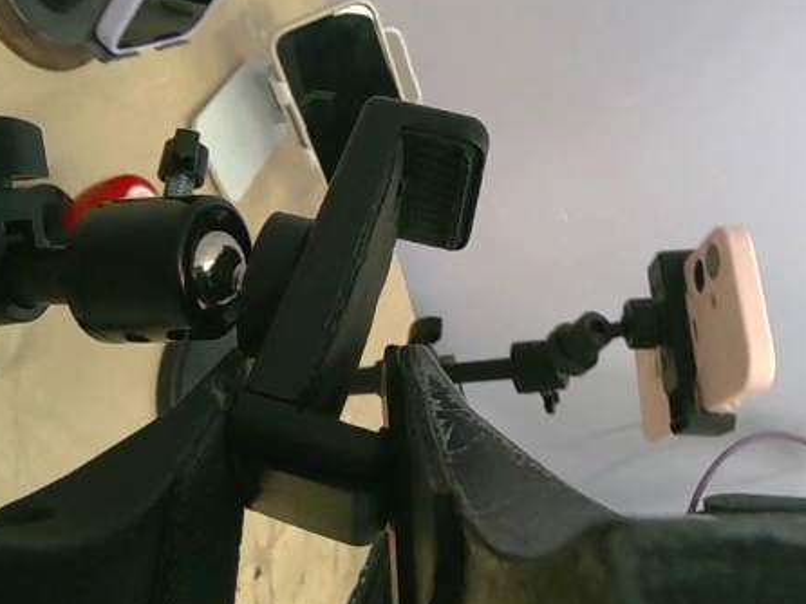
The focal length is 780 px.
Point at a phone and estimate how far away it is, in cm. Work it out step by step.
Position in the image: (335, 69)
Endpoints: (287, 110), (392, 65)
Size in the image = sqrt((392 - 287)^2 + (110 - 65)^2) = 114 px
Real size: about 7.6 cm
Distance from the camera = focal length * real size / size in the image = 780 * 7.6 / 114 = 52.0 cm
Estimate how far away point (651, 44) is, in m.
0.71
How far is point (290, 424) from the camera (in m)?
0.11
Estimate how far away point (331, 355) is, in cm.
11.8
